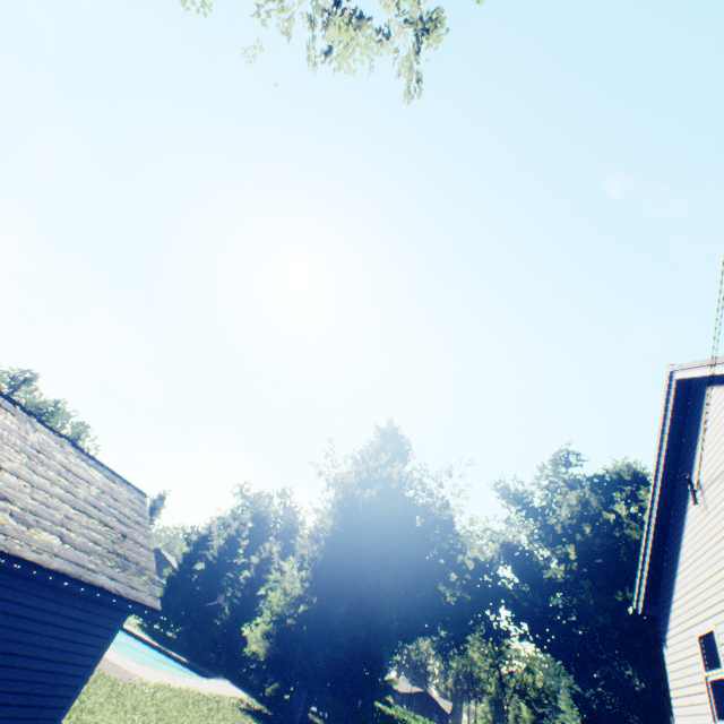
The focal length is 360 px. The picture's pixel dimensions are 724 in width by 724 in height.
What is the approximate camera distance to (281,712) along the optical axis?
26.7 meters

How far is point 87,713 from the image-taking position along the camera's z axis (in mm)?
12016

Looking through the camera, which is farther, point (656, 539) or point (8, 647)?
point (656, 539)

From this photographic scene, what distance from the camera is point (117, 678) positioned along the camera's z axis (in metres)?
17.2

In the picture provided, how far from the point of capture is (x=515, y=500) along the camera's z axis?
152ft

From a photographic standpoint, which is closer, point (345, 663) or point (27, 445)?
point (27, 445)

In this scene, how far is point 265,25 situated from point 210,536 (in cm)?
5172

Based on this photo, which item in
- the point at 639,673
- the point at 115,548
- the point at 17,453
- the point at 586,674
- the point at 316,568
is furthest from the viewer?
the point at 639,673

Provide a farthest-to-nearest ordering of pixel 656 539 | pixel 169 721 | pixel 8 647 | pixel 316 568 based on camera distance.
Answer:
pixel 316 568 → pixel 169 721 → pixel 656 539 → pixel 8 647

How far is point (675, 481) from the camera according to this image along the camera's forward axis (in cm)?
959

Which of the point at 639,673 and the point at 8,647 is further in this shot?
the point at 639,673

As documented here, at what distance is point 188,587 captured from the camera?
141 feet

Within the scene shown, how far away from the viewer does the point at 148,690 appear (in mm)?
17594

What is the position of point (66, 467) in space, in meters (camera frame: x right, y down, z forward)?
(-6.97, 2.49, 8.52)

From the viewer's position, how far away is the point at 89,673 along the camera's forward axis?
761 centimetres

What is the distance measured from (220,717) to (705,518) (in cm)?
2308

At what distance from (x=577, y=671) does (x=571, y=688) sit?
12.7 m

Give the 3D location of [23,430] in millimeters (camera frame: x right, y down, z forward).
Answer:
(-7400, 1495, 7906)

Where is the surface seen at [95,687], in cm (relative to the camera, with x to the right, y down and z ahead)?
(-1073, 1310, 1458)

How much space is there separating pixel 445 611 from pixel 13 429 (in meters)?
55.1

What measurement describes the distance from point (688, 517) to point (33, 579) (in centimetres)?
1382

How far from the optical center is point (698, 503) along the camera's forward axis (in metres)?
8.37

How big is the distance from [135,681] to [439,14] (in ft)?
98.1
